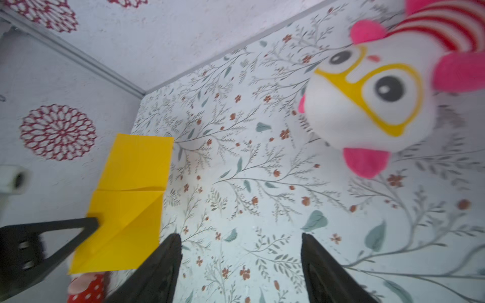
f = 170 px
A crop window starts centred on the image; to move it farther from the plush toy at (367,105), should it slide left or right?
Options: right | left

left

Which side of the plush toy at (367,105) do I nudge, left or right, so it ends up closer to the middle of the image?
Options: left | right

right

